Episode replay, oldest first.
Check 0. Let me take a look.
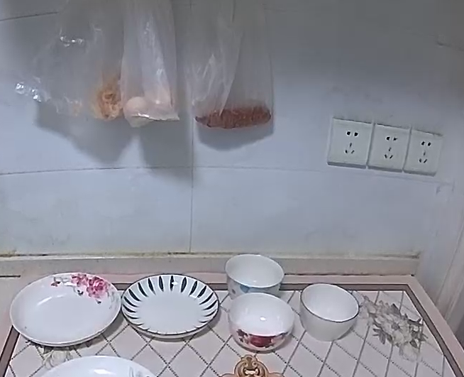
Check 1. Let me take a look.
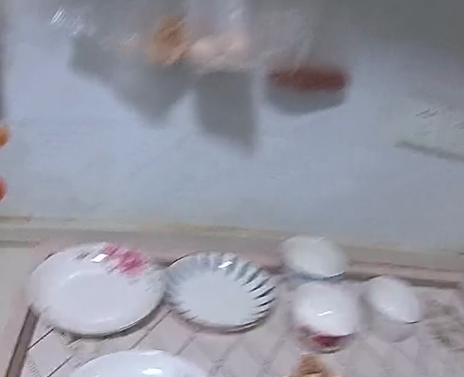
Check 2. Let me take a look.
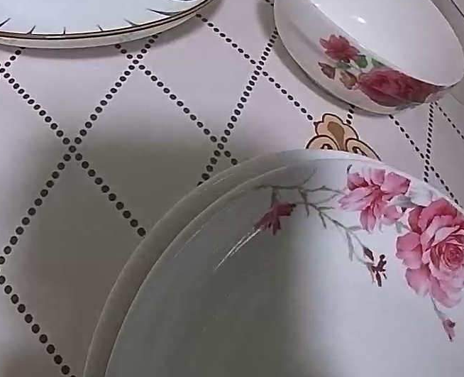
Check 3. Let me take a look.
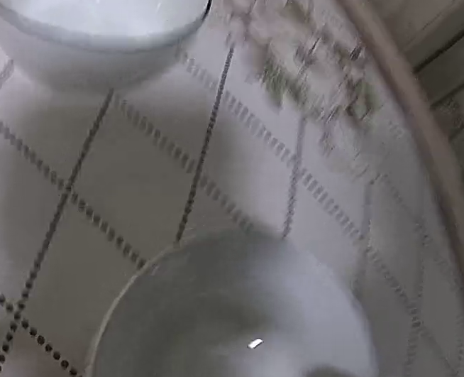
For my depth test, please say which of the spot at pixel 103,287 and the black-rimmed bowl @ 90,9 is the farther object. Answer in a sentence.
Between the black-rimmed bowl @ 90,9 and the spot at pixel 103,287, the one that lies farther from the camera is the black-rimmed bowl @ 90,9.
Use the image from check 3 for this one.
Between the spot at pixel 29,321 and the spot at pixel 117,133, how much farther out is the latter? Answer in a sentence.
The depth of the spot at pixel 117,133 exceeds that of the spot at pixel 29,321 by 5.6 centimeters.
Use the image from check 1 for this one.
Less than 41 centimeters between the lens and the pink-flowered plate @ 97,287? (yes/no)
No
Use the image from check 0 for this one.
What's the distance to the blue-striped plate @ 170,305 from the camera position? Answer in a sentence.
From where the picture was taken, the blue-striped plate @ 170,305 is about 77.9 centimeters away.
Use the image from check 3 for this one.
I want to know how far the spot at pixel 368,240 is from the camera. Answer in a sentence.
The camera is separated from the spot at pixel 368,240 by 26.4 centimeters.
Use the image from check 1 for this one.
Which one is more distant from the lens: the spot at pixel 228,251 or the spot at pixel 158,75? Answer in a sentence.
Of the spot at pixel 228,251 and the spot at pixel 158,75, the more distant from the viewpoint is the spot at pixel 228,251.
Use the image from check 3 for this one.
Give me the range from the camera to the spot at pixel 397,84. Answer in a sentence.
The range from the camera to the spot at pixel 397,84 is 35.9 centimeters.
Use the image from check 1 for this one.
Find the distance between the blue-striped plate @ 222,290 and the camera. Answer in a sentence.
The z-distance from the camera to the blue-striped plate @ 222,290 is 68.7 centimeters.
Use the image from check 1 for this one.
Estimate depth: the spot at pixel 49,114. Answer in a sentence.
The camera sees the spot at pixel 49,114 at a depth of 63.1 centimeters.
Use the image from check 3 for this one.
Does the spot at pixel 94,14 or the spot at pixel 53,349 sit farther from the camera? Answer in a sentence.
Of the spot at pixel 94,14 and the spot at pixel 53,349, the camera is farther from the spot at pixel 94,14.
